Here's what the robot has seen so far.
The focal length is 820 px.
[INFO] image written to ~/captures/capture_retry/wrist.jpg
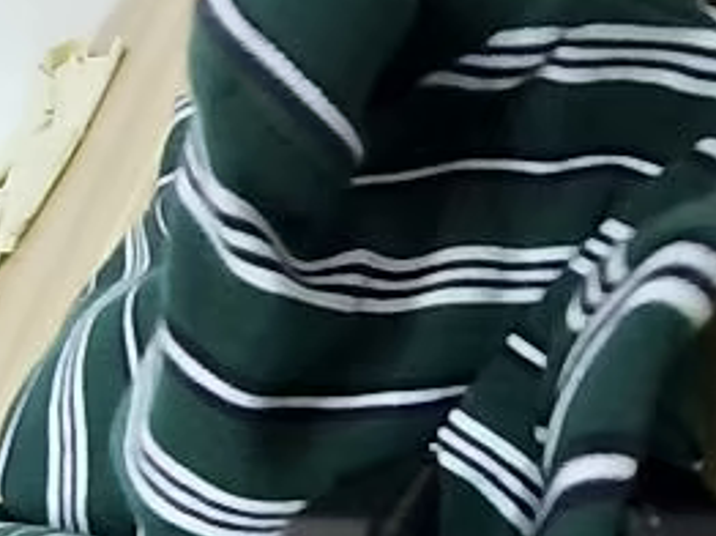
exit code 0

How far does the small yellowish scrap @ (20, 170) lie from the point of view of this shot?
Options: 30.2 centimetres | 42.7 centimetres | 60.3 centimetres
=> 60.3 centimetres
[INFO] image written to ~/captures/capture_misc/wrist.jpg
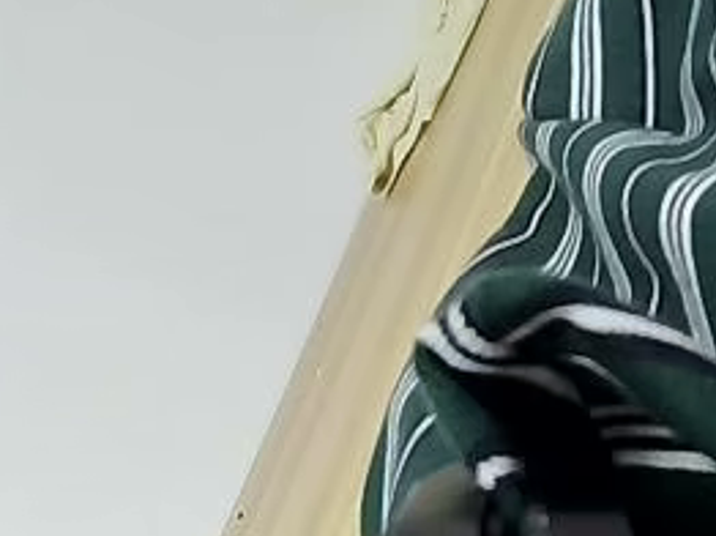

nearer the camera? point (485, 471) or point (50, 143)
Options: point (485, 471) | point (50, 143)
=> point (485, 471)
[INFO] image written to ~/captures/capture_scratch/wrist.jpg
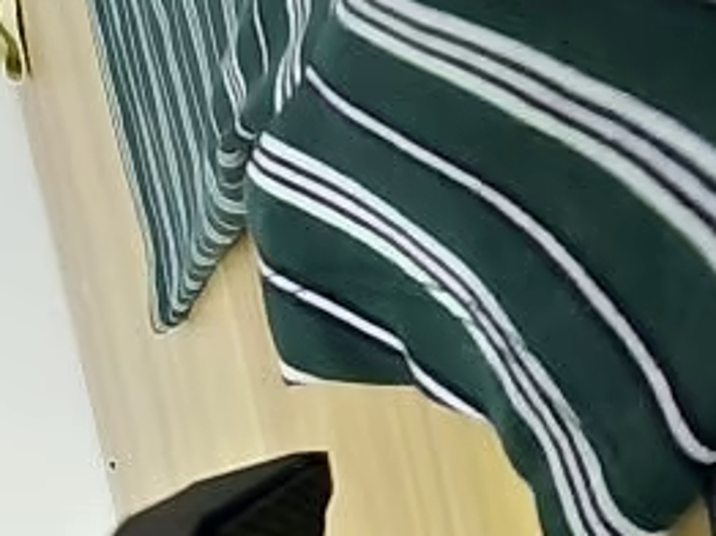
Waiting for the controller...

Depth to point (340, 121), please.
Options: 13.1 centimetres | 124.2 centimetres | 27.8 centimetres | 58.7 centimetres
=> 13.1 centimetres
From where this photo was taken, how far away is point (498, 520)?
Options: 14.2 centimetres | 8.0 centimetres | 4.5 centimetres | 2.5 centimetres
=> 14.2 centimetres
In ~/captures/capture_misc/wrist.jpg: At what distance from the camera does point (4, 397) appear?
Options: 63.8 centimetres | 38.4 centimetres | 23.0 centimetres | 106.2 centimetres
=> 63.8 centimetres
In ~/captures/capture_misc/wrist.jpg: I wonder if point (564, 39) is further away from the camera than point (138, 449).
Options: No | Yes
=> No
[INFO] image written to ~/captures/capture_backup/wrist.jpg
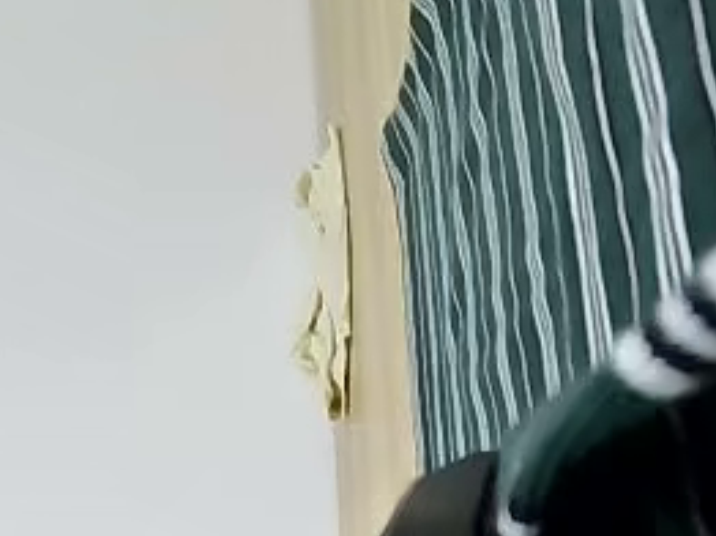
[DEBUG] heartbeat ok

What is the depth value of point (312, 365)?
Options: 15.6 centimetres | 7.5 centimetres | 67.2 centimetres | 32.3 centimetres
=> 67.2 centimetres
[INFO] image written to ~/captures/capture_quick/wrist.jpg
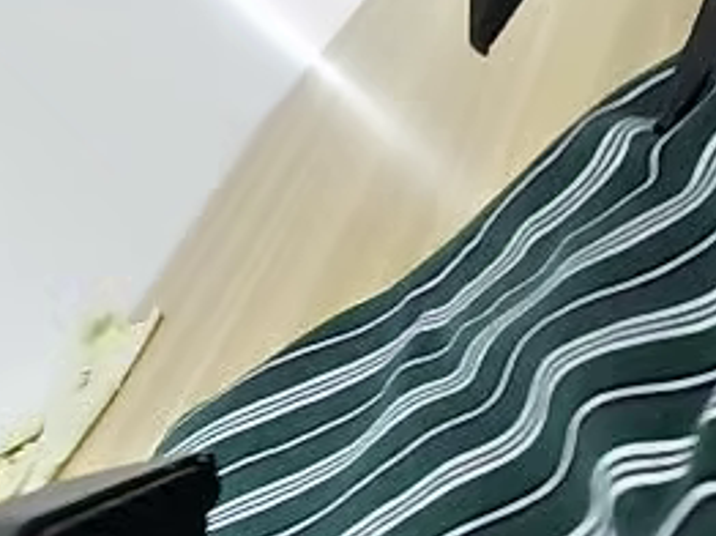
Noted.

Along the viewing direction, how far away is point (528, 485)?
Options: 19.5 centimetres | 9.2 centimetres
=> 19.5 centimetres
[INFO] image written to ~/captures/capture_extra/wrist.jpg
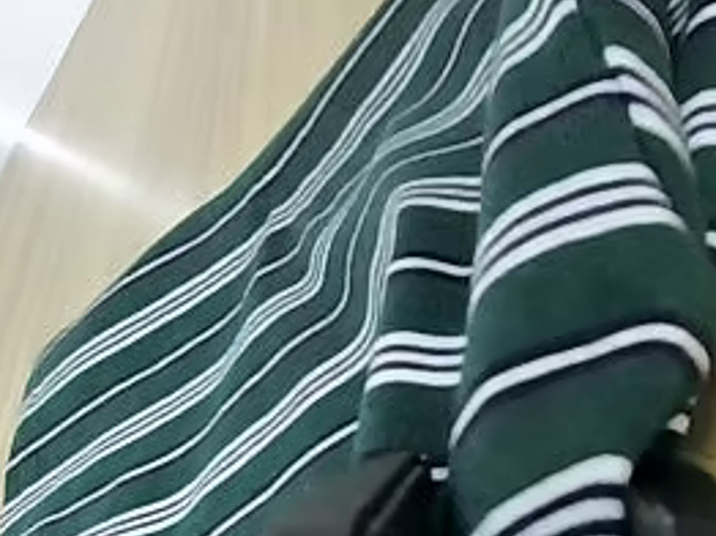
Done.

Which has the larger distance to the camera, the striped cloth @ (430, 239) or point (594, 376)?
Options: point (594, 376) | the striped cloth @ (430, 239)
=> the striped cloth @ (430, 239)
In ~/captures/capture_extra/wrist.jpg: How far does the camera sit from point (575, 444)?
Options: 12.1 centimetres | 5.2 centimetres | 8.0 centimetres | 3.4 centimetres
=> 8.0 centimetres
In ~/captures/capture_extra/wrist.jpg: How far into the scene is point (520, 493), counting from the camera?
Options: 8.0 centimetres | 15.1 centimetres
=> 8.0 centimetres
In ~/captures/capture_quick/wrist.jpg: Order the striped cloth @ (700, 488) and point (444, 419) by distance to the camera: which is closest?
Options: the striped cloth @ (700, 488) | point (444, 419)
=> the striped cloth @ (700, 488)
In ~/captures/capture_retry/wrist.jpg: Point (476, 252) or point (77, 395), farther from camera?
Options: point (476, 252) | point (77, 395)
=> point (77, 395)
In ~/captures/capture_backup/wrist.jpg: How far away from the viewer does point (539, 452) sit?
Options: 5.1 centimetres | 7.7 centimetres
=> 7.7 centimetres
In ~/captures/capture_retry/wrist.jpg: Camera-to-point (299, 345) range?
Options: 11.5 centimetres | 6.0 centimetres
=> 11.5 centimetres
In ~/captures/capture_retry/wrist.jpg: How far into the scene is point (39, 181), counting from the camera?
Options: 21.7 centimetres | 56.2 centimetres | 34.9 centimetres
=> 56.2 centimetres
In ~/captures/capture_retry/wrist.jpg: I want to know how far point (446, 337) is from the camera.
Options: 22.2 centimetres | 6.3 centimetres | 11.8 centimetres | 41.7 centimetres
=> 11.8 centimetres
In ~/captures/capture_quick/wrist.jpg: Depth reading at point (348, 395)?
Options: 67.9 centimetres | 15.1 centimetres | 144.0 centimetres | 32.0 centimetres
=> 32.0 centimetres
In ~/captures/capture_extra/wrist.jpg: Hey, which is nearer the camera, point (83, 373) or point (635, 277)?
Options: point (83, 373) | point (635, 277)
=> point (635, 277)
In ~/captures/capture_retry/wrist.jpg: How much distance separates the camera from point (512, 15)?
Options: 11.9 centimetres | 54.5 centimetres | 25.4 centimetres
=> 11.9 centimetres
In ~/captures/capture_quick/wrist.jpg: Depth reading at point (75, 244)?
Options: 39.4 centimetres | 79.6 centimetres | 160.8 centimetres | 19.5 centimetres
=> 79.6 centimetres
